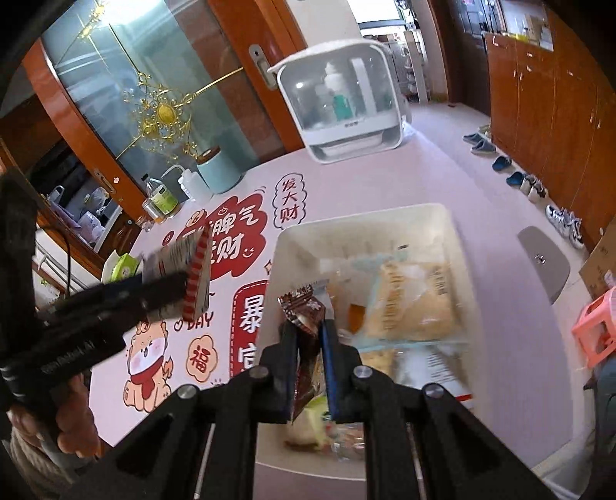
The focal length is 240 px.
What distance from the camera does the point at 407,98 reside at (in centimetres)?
233.9

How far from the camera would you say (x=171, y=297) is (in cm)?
12.9

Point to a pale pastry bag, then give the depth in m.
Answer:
[408, 304], 0.233 m

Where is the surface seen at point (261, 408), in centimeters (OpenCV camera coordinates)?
(-1.5, 4.6, 6.4)

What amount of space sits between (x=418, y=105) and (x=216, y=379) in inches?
128.36

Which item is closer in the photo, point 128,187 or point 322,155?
point 322,155

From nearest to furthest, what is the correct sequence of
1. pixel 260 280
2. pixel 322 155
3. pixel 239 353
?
1. pixel 239 353
2. pixel 260 280
3. pixel 322 155

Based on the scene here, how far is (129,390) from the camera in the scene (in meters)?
0.382

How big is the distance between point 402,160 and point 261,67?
47.8 cm

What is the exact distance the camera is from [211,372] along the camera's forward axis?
0.350m

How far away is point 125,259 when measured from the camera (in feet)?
2.040

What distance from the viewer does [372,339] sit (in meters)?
0.232

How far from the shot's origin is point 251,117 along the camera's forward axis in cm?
63.5

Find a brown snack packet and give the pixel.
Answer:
(302, 308)

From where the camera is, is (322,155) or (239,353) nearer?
(239,353)

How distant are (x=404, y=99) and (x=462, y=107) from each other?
2639 mm

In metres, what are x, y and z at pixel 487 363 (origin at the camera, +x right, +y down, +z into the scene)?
(0.228, 0.125, 0.215)

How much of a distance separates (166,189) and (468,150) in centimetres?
211.7

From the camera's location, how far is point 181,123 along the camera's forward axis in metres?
0.588
